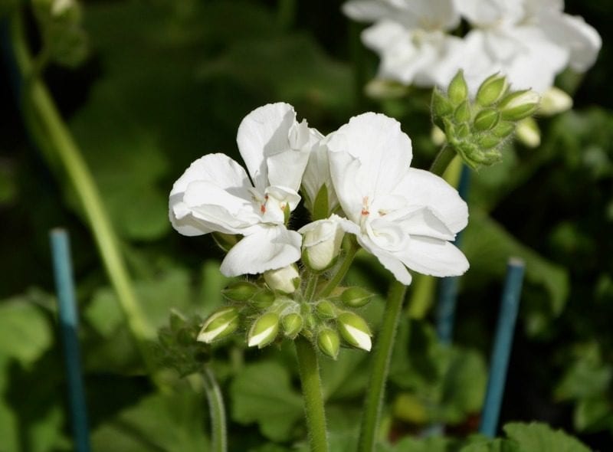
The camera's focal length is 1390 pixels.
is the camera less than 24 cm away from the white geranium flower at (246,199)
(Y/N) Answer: N
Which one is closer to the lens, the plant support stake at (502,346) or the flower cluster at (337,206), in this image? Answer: The flower cluster is closer to the camera.
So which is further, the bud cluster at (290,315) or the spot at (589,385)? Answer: The spot at (589,385) is the more distant one.
